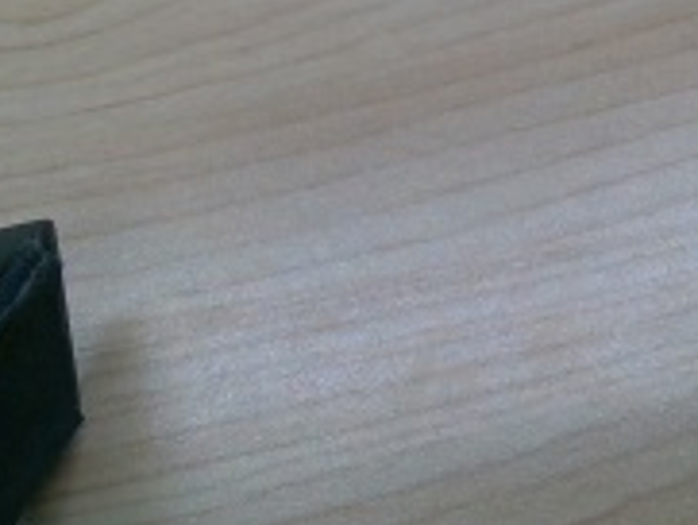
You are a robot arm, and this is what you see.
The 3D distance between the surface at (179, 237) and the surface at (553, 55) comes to 2.2 in.
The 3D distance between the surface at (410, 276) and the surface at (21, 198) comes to 2.0 in.
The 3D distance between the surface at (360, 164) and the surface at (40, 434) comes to 2.0 in.
